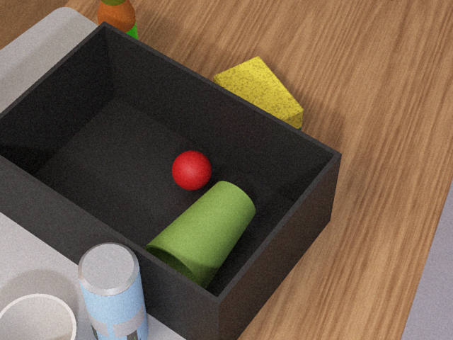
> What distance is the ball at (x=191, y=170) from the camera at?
96.3cm
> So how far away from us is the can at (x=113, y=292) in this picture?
77.9cm
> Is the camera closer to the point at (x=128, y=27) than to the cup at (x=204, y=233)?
Nope
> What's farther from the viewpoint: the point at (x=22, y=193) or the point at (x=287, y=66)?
The point at (x=287, y=66)
